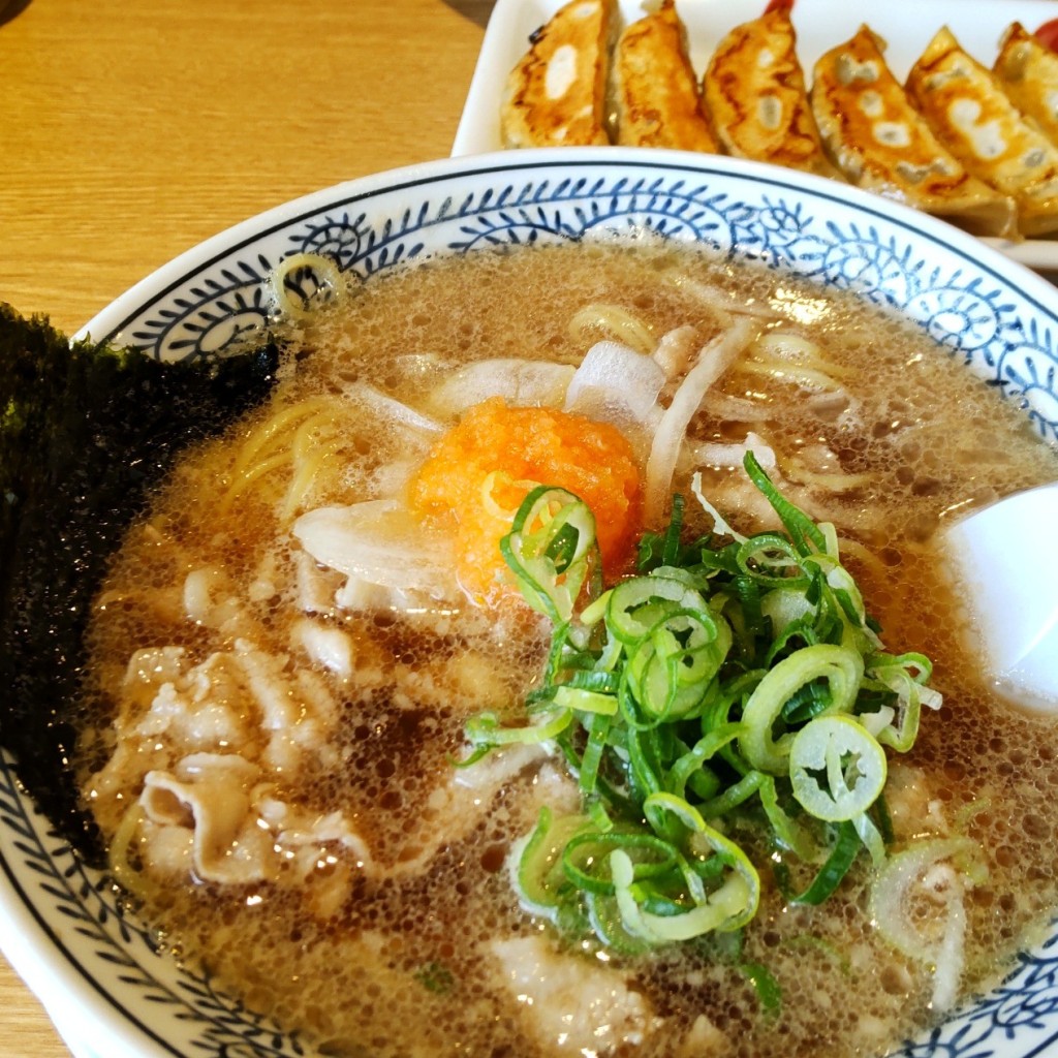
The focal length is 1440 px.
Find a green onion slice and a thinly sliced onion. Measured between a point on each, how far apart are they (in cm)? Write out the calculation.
Green onion slice: at (836, 768), depth ≈ 20.8 cm
Thinly sliced onion: at (688, 409), depth ≈ 26.5 cm
Gap in the image plane ≈ 5.9 cm
Depth gap = 26.5 - 20.8 = 5.7 cm
Distance = sqrt(gap in the image plane^2 + depth gap^2) = sqrt(5.9^2 + 5.7^2) = 8.2 cm
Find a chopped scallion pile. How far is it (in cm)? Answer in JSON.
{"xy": [699, 719], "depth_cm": 21.4}
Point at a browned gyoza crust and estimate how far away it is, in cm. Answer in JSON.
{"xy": [896, 139], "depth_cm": 33.8}
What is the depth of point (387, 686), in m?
0.236
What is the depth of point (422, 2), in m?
0.411
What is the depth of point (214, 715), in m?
0.227
